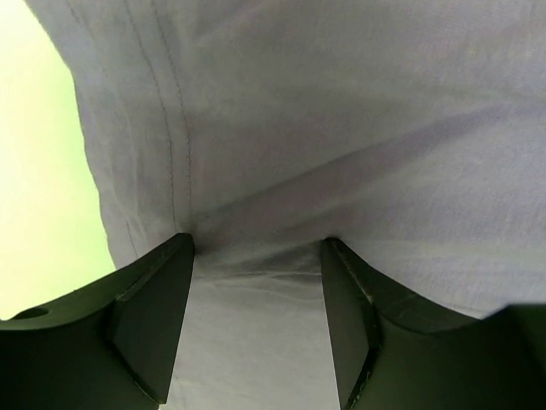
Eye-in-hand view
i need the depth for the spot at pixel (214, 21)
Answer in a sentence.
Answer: It's roughly 10.6 centimetres from the lens.
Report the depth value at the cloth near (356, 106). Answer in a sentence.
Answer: I'd estimate 11.3 centimetres.
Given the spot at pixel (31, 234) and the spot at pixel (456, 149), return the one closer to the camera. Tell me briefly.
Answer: The spot at pixel (456, 149).
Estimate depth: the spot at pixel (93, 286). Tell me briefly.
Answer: Maybe 9.4 centimetres.
